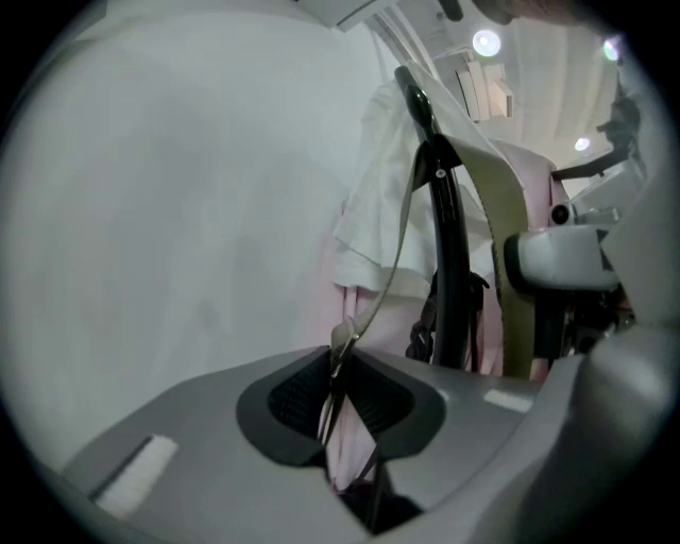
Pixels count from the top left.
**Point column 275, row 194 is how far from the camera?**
0.234 m

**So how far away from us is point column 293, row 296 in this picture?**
0.233 m

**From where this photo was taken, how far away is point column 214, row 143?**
0.190 m

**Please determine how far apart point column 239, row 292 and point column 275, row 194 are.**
0.161 m

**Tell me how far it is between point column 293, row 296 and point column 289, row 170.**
0.216 m

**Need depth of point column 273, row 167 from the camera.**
0.231 m

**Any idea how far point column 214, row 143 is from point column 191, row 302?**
0.266 m

